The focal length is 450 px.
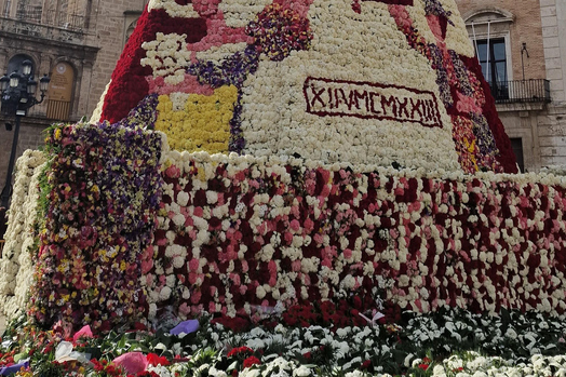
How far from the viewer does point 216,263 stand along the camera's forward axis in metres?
4.25

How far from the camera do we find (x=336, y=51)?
18.3 feet

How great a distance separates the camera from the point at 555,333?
4.35 metres

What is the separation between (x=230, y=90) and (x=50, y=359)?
129 inches

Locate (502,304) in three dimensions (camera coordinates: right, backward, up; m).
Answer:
(2.60, -5.23, -1.36)

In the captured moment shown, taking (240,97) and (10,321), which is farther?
(240,97)

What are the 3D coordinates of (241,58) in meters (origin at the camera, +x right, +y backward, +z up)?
(-0.49, -5.38, 1.55)

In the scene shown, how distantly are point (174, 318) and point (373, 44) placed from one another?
4.13 metres

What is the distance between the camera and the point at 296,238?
452 centimetres

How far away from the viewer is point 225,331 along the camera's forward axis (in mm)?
3781

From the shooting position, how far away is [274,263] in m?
4.44

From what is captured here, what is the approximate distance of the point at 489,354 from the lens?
11.5 ft

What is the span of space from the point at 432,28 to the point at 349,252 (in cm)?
391

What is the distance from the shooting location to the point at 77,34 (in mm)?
21100

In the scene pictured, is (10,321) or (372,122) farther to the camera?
(372,122)

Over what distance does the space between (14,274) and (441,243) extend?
17.6ft

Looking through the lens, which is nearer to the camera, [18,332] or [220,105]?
[18,332]

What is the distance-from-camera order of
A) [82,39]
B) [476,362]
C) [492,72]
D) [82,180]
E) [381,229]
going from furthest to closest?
[82,39] > [492,72] > [381,229] > [82,180] > [476,362]

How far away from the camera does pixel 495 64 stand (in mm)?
17355

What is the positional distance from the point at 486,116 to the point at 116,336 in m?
5.85

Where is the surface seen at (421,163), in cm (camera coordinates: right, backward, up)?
(172, -550, 31)

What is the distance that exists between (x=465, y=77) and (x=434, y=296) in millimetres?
3457

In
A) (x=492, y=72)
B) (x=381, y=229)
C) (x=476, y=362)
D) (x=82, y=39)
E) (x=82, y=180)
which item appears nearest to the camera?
(x=476, y=362)
